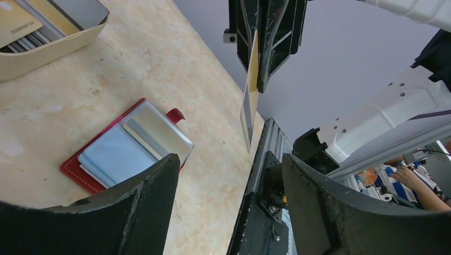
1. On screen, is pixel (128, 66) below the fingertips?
No.
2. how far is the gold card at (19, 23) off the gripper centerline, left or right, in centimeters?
Roughly 19.6 cm left for the gold card at (19, 23).
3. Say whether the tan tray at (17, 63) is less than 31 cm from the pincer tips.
yes
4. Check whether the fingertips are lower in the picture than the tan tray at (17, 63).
Yes.
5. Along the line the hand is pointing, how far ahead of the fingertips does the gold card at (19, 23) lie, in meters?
I'd say 0.130 m.
